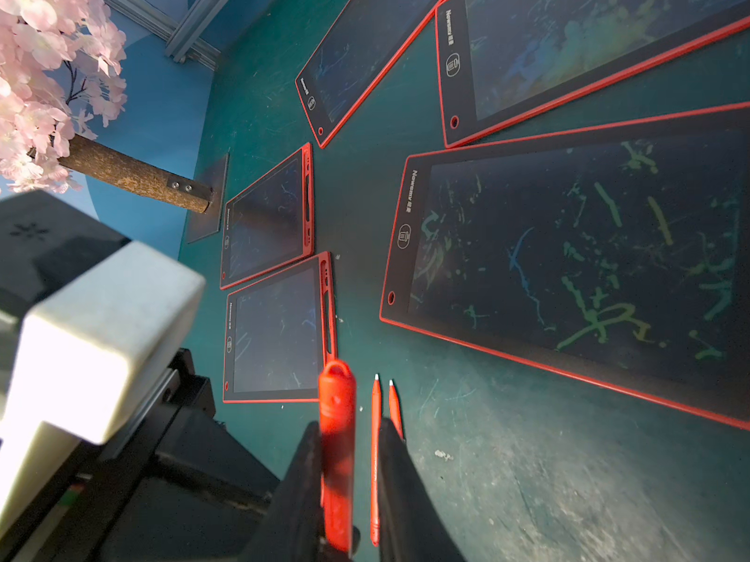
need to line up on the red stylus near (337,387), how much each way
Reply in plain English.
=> The lateral and vertical move bringing the gripper in line with the red stylus near (337,387) is 0.1 in left and 1.0 in up.
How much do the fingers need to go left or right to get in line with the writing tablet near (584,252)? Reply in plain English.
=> Compared with the fingertips, the writing tablet near (584,252) sits off to the side by 5.7 in right.
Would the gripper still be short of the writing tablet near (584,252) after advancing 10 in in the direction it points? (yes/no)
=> No
